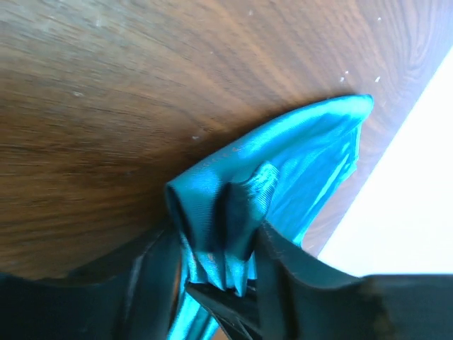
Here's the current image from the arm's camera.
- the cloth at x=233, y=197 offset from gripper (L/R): 0.4 in to the right
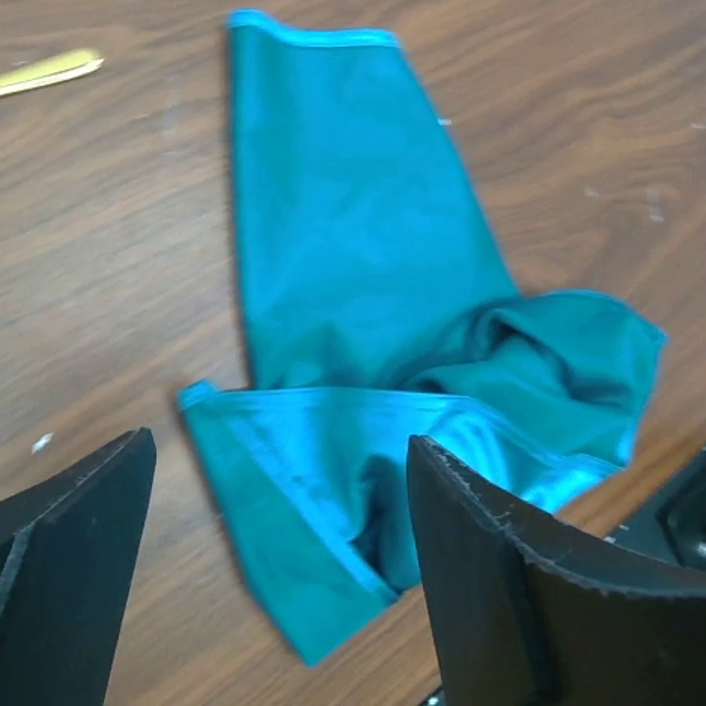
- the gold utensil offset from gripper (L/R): 3.9 in to the left
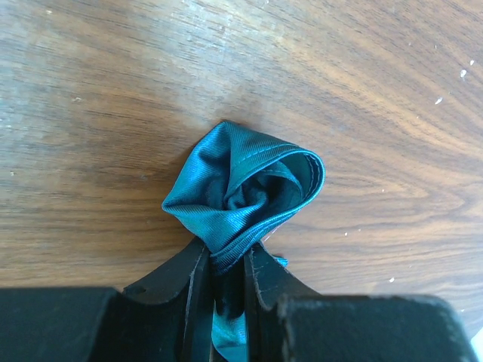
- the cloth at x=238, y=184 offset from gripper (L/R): 0.2 in to the right
